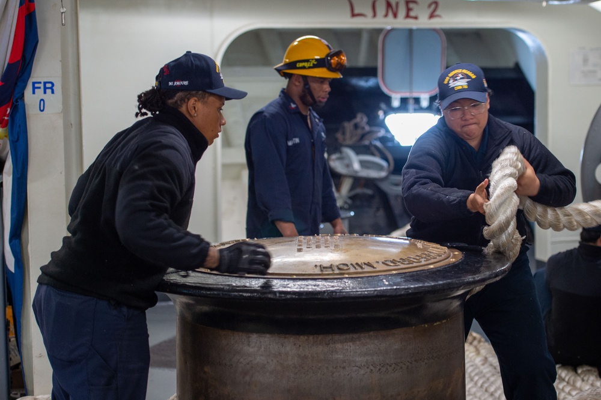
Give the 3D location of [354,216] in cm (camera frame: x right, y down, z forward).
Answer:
(62, 19, 724)

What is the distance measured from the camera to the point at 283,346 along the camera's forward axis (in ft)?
5.31

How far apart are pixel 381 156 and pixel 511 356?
5386mm

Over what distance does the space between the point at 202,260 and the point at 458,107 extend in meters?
1.20

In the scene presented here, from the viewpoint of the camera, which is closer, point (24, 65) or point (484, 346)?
point (24, 65)

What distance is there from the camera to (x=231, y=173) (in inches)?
309

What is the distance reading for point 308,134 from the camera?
3.33m

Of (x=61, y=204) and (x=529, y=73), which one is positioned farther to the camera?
(x=529, y=73)

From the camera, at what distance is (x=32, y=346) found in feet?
9.37

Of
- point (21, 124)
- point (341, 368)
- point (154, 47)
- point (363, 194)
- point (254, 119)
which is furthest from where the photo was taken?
point (363, 194)

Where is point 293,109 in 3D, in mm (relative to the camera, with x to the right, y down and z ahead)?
(-36, -470, 3275)

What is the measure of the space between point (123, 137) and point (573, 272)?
2.45 metres

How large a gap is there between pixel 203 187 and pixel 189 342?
3.08 m

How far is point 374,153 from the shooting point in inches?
293

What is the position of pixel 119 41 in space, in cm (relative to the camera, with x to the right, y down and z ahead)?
(-133, -117, 466)

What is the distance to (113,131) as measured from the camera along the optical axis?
467cm

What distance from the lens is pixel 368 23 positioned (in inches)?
198

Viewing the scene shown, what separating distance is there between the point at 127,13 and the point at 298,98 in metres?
2.02

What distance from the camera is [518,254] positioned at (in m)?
2.17

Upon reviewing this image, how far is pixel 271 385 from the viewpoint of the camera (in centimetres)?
163

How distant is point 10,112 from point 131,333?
4.83ft

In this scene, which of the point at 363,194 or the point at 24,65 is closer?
the point at 24,65

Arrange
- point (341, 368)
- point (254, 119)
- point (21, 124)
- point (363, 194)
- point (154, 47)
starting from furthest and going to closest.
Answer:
point (363, 194), point (154, 47), point (254, 119), point (21, 124), point (341, 368)
